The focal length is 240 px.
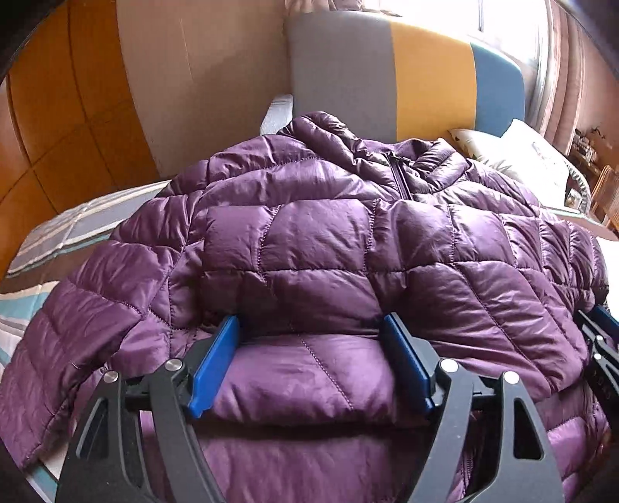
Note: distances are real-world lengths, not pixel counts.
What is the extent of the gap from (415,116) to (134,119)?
4.754ft

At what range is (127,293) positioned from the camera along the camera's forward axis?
0.110 metres

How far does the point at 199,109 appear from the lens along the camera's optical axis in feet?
3.220

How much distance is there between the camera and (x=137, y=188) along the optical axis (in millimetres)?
267

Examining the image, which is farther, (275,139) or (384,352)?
(275,139)

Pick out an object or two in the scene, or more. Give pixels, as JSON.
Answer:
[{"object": "wooden wardrobe", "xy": [58, 136]}]

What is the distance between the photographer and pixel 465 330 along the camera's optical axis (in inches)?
3.75

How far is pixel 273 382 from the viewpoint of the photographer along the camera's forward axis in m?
0.085

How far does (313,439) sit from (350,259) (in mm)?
87

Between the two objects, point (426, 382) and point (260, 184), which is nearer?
point (426, 382)

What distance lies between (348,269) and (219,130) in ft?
4.177

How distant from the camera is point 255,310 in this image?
0.384 ft

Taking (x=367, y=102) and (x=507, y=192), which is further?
(x=367, y=102)

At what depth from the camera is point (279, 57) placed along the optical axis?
0.805m

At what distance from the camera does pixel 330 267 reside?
0.118 m

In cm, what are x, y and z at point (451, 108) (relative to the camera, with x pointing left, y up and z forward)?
(-56.1, 58.9, 68.5)

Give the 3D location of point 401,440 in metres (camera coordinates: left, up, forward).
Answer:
(-0.038, -0.074, 0.071)

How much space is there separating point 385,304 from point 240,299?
7.4 cm
